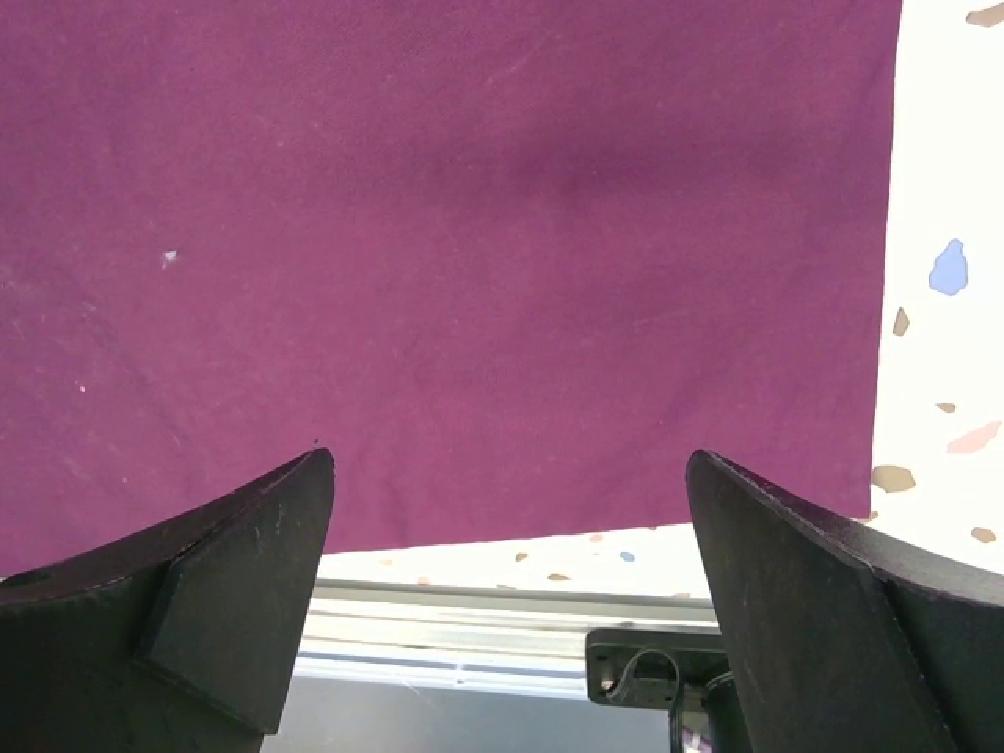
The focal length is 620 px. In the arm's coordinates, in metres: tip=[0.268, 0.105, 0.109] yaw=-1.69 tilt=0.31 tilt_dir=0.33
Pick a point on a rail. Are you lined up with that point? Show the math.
Rail: at (471, 628)
Going straight down, the gripper lands at: (548, 287)
Gap right in the image: about -0.041 m
Gap up in the image: about -0.237 m
Image right, in the arm's axes = (cos(yaw), sin(yaw)) = (cos(-1.69), sin(-1.69)) = (-0.119, -0.993)
Image up, in the arm's axes = (-sin(yaw), cos(yaw)) = (0.993, -0.119)
Move = gap right * image right + gap up * image up = -0.041 * (-0.119, -0.993) + (-0.237) * (0.993, -0.119) = (-0.230, 0.069) m
New position = tip + move = (0.268, 0.105) + (-0.230, 0.069) = (0.038, 0.174) m
Distance to move = sqrt((-0.230)^2 + 0.069^2) = 0.240 m
Lined up (within 0.02 m)? 0.240 >= 0.02, so no
